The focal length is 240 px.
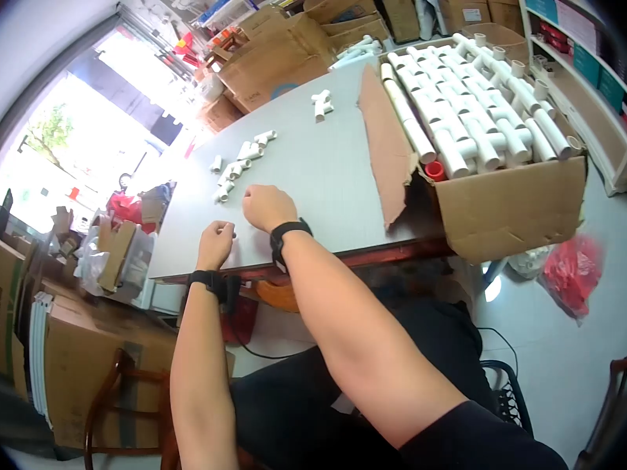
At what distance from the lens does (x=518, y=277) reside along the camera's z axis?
2.166 feet

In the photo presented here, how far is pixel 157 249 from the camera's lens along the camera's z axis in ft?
2.753

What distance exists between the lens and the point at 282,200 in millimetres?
399

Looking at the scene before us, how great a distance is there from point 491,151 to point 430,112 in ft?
0.370

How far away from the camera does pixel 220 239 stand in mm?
407

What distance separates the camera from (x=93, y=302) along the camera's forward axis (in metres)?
0.797

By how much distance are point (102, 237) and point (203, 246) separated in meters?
0.926

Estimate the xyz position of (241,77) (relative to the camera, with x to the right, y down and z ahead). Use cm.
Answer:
(-46.5, -104.5, 129.2)

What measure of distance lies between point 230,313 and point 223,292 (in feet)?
0.145

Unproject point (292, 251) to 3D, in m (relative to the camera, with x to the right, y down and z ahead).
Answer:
(-0.027, 0.021, 0.306)

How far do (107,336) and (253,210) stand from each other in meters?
0.840

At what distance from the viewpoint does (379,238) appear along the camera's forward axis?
35.9 cm

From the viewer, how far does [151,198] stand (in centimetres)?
119.5

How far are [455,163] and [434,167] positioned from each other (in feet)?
0.123

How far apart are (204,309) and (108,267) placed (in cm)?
83.4

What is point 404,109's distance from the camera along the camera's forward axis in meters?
0.321

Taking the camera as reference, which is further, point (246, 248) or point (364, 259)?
point (246, 248)

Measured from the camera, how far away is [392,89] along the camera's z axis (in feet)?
1.136

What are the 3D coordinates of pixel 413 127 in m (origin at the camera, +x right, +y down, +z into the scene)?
(0.141, -0.150, 0.292)
